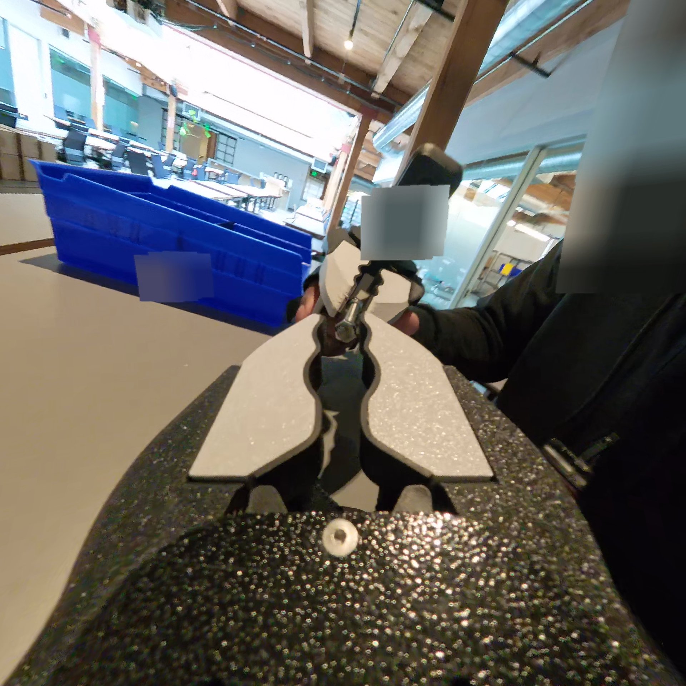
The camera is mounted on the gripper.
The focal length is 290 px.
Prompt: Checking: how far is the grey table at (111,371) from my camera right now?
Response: About 22.2 centimetres.

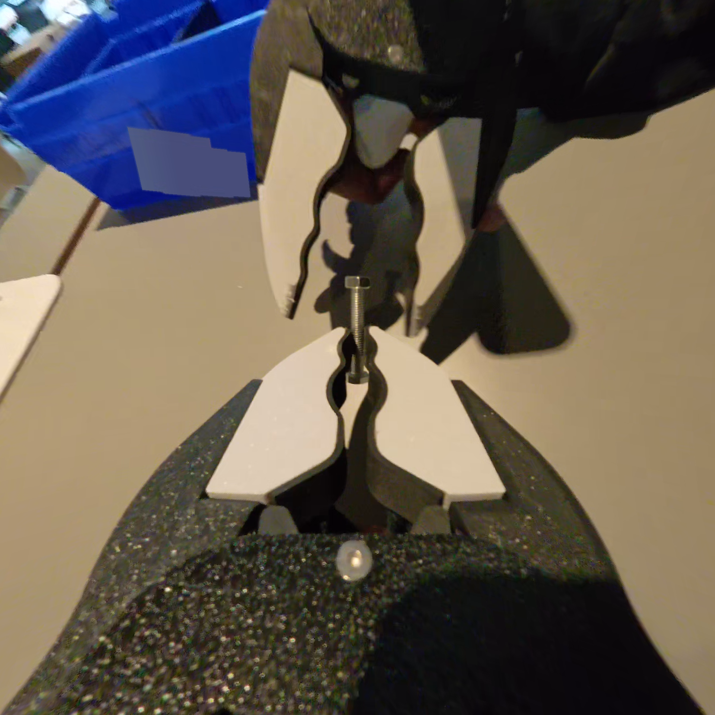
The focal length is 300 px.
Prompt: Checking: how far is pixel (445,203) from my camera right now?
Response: About 12.5 centimetres.

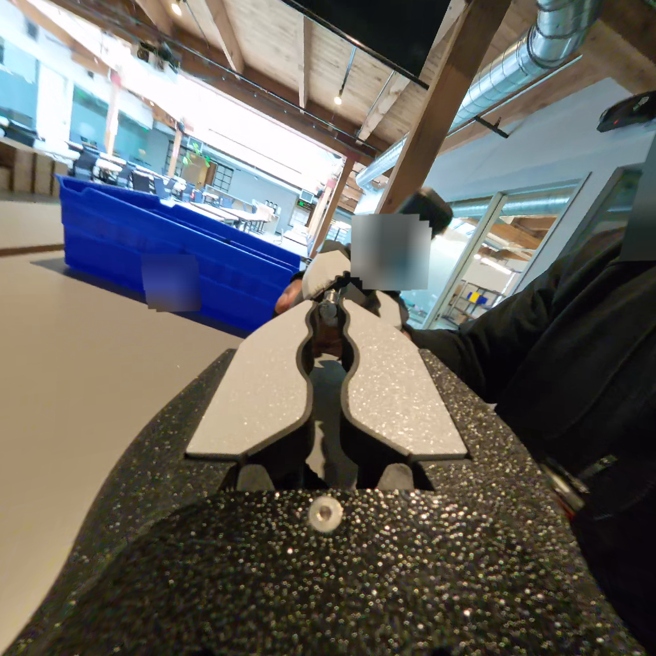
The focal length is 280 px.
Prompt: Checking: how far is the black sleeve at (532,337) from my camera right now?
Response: About 37.6 centimetres.

